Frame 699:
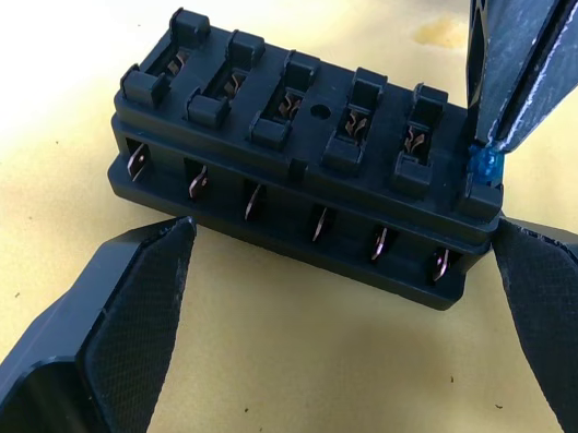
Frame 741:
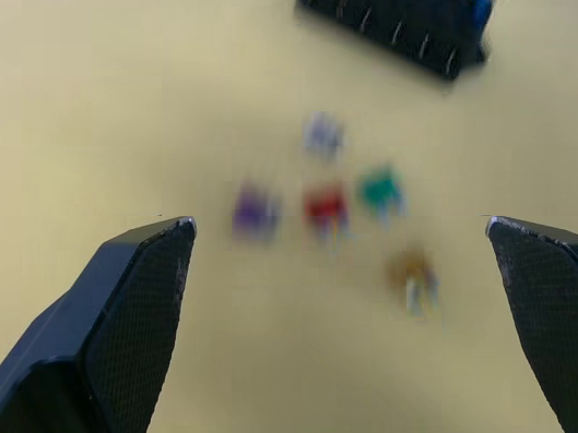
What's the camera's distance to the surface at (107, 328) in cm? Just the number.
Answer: 6.3
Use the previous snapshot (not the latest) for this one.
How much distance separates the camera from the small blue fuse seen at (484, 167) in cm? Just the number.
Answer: 9.5
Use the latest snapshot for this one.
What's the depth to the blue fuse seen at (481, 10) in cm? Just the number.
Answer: 21.4
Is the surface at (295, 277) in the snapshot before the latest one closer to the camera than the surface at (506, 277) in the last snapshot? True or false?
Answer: False.
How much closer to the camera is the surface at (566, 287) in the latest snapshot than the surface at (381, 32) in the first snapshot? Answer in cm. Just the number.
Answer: 9.8
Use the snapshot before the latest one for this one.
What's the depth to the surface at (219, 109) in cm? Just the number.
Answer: 9.7
